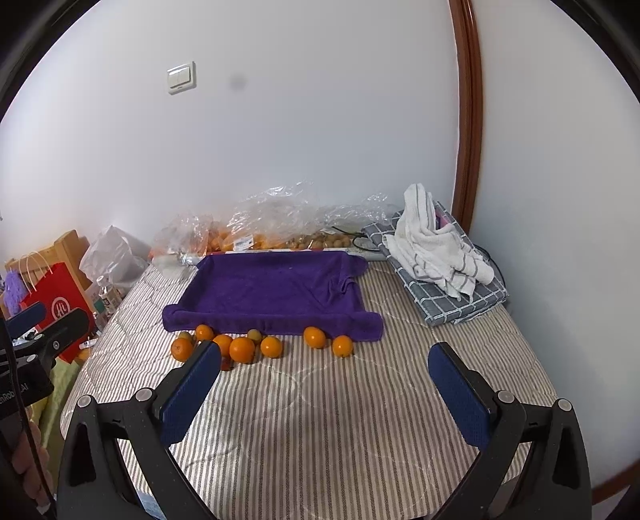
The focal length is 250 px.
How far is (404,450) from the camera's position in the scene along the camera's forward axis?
232mm

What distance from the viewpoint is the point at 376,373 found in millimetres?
337

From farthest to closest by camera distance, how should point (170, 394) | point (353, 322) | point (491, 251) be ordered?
point (491, 251) > point (353, 322) > point (170, 394)

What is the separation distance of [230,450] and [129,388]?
0.22 meters

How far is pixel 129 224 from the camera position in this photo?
65.6 cm

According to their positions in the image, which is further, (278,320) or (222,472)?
(278,320)

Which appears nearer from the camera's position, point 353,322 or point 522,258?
point 353,322

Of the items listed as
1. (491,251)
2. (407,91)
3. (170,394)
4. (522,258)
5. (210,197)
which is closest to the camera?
(170,394)

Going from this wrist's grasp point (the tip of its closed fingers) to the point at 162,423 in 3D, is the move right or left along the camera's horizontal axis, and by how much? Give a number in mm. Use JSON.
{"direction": "left", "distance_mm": 53}

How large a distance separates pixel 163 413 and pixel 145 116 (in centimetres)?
81.1

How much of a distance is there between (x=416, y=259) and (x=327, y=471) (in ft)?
1.30

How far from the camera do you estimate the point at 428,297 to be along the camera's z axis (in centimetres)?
42.4

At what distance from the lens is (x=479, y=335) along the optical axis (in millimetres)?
373

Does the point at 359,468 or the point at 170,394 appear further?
the point at 359,468

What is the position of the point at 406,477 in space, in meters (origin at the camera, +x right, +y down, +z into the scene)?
(0.095, 0.239, 0.201)

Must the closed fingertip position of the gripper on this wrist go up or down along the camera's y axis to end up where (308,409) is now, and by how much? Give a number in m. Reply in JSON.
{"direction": "down", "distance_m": 0.145}

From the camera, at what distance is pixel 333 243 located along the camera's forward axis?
2.043ft

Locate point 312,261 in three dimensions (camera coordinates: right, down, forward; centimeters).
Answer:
(-2.8, -2.5, 55.4)

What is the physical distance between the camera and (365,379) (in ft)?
1.08

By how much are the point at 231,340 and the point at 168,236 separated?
41.2cm

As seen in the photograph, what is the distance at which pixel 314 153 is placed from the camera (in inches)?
23.54

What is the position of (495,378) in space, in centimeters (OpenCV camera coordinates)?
(27.1, 16.8, 29.5)

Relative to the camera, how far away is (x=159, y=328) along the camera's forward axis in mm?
409

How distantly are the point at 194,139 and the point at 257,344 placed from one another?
570 mm

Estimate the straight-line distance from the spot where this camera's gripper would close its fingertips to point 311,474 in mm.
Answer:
216

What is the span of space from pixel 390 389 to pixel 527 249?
45.3 cm

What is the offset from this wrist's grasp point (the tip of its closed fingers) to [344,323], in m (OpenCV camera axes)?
(0.029, 0.043, 0.255)
